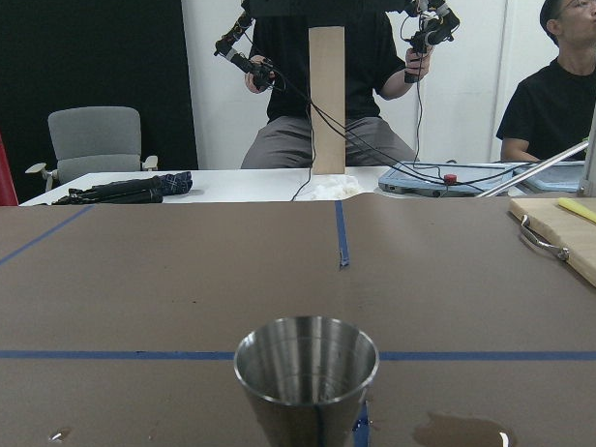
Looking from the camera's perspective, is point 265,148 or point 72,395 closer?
point 72,395

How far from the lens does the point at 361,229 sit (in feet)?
1.933

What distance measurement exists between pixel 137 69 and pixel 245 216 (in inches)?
78.14

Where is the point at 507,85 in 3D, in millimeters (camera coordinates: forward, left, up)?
(2450, -1136, 748)

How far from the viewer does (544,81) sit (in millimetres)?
1662

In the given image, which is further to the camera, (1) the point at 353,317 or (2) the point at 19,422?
(1) the point at 353,317

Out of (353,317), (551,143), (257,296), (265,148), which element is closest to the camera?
(353,317)

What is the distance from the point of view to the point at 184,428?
27.7cm

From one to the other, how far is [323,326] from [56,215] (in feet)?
2.169

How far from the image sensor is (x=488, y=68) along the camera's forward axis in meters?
2.429

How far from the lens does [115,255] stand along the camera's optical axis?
538 millimetres

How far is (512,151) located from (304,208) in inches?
51.04

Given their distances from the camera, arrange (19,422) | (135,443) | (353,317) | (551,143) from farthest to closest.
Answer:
(551,143)
(353,317)
(19,422)
(135,443)

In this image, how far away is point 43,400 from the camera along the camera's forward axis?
30.6cm

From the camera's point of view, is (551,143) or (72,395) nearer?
(72,395)

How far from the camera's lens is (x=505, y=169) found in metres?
1.141

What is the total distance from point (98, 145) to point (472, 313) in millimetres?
2336

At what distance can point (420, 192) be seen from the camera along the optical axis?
3.488ft

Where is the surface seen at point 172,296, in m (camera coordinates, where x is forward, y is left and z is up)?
(0.438, 0.122, -0.071)

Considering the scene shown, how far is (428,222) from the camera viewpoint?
0.606 m

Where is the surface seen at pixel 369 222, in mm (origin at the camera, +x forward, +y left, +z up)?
(616, -97, 2)

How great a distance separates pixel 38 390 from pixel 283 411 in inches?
10.30

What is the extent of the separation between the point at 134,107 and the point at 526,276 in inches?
91.33
